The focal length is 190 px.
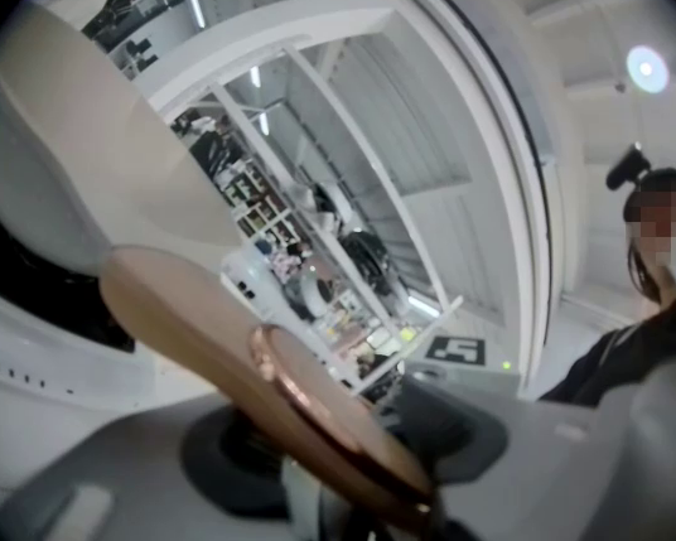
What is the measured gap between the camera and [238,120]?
0.675m

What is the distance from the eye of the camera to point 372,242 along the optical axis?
1034mm

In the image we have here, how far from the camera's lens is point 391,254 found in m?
1.536

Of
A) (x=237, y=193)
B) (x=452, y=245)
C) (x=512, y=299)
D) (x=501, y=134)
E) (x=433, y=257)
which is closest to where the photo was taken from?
(x=501, y=134)

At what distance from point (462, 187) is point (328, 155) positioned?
1120 millimetres

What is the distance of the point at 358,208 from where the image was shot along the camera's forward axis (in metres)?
1.460

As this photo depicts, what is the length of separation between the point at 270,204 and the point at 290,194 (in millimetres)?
4771

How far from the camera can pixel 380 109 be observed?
1.712 m

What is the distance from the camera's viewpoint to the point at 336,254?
91.2 cm

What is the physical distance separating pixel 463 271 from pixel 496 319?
826 mm

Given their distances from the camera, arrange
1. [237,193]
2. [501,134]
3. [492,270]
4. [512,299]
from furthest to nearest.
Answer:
[237,193]
[492,270]
[512,299]
[501,134]

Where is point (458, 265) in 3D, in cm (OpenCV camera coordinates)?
(171.2, -9.2, 241.8)

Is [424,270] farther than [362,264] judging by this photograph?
Yes

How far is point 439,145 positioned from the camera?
1.482m

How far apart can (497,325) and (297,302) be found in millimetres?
2626

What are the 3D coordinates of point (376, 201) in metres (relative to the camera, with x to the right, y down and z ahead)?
(0.233, -0.431, 1.128)

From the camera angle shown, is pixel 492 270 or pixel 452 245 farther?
pixel 452 245

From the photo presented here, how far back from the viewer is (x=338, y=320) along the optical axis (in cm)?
155.3

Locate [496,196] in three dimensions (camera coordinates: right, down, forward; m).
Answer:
(1.137, -0.564, 1.088)

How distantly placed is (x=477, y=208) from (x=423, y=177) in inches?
27.86

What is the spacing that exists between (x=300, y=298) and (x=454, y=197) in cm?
186.5

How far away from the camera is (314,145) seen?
128.1 centimetres
